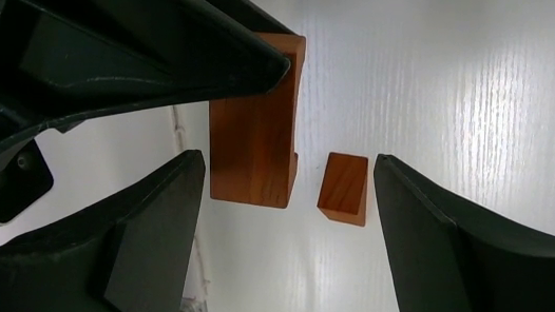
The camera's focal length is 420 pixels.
If I tell the robot to shift its gripper rightward in the camera frame, will that help it reach the black casing?
[a] yes [b] no
[b]
Advising a photographer using on-camera flash on two matching objects: which risks being overexposed, the small reddish-brown block located at <344, 188> or the black casing?
[a] the black casing [b] the small reddish-brown block
[a]
Should a gripper that must stay clear of the black casing avoid moving left from the small reddish-brown block located at <344, 188>, as seen by the camera?
[a] yes [b] no
[a]
With focus locked on the black casing, does the small reddish-brown block located at <344, 188> sit behind the focus or in front of the focus?
[a] in front of the focus [b] behind the focus
[b]
If you pan a magnifier downward starting at the photo's top edge, which of the black casing or the small reddish-brown block located at <344, 188> does it pass over first?
[a] the black casing [b] the small reddish-brown block
[a]
